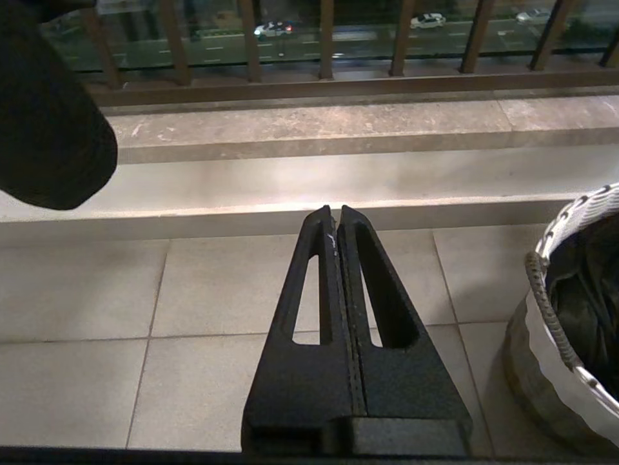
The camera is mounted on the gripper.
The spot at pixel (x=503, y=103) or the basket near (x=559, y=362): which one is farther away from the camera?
The spot at pixel (x=503, y=103) is the farther one.
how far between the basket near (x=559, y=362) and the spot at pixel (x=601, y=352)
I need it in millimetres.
Close to 69 millimetres.
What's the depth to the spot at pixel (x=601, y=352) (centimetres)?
I'd estimate 48.8 centimetres.
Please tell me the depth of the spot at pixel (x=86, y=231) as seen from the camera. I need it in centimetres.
Roughly 89.7 centimetres.
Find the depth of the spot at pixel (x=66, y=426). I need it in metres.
0.685 metres from the camera.
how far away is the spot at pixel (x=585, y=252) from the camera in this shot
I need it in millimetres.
Maybe 548 millimetres.
